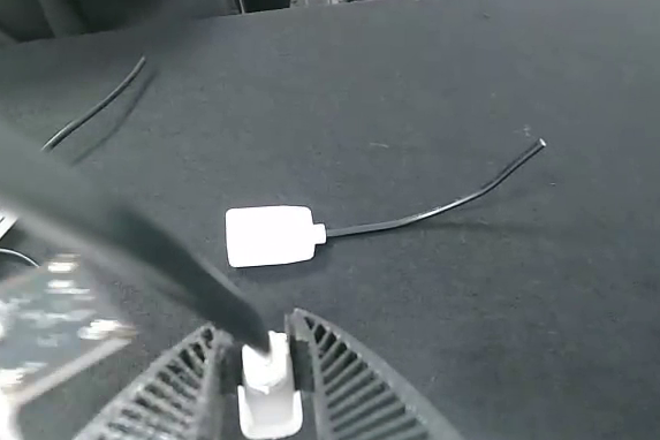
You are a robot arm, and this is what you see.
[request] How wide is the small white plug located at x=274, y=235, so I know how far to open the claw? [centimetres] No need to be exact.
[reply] about 3 cm
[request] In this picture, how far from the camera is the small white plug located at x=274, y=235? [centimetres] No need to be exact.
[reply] about 29 cm
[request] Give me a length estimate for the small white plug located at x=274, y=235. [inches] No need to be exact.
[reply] about 2 in
